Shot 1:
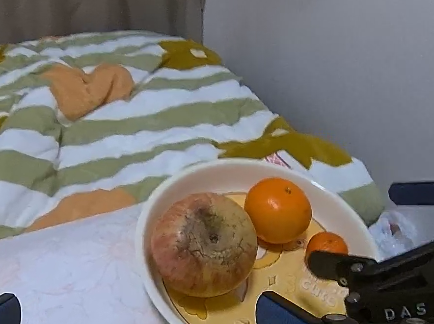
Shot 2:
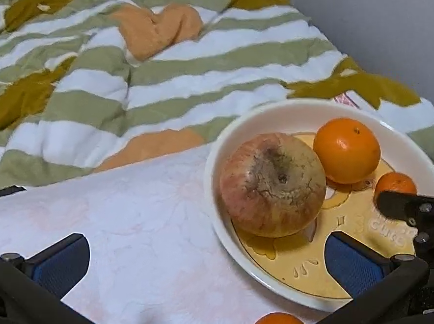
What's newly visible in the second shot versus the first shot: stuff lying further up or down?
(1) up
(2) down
(2)
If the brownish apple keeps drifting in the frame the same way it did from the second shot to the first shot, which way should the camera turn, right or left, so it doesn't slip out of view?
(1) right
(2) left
(2)
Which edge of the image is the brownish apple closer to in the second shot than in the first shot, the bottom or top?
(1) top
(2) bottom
(1)
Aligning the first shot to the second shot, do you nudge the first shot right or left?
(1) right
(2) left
(1)
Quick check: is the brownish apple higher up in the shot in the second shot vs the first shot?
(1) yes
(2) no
(1)
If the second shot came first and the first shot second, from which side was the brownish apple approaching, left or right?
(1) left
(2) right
(2)
